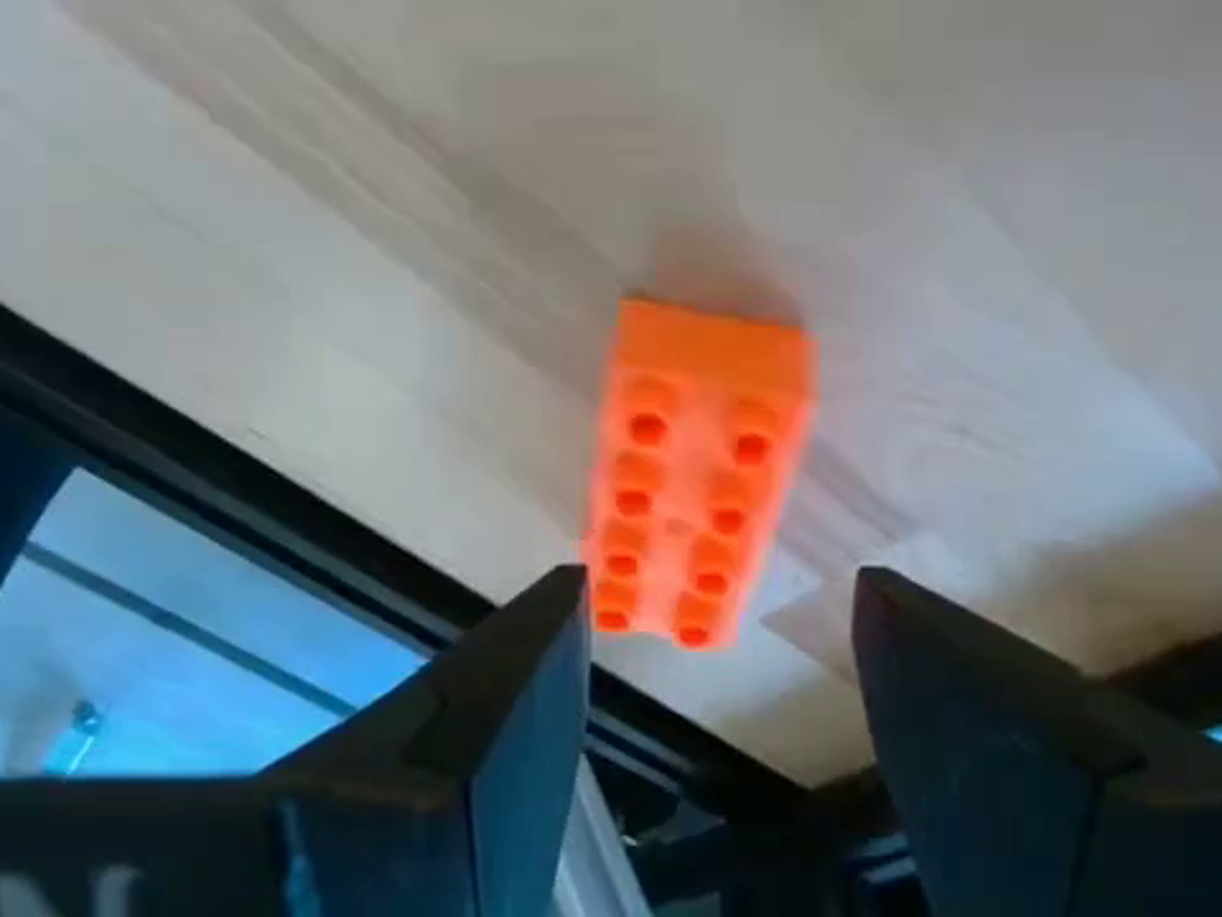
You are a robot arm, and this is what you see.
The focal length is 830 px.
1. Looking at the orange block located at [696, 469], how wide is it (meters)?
0.035 m
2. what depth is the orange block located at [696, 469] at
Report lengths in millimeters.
147 mm
